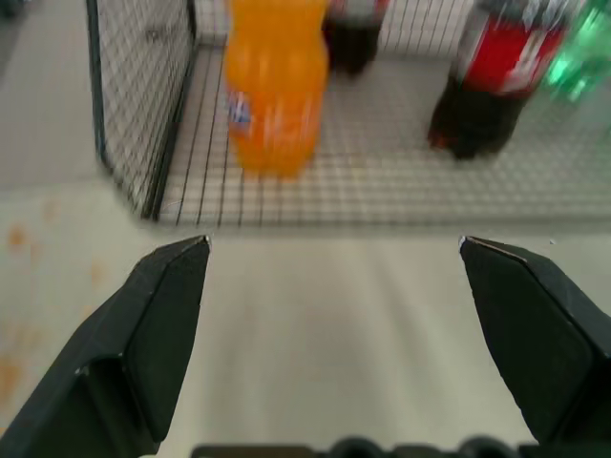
From the viewpoint of this photo, the point at (513, 317) is 0.080 metres away.
The scene depth at the point at (338, 144) is 0.302 metres.
The point at (420, 337) appears at a camera distance of 0.193 metres.
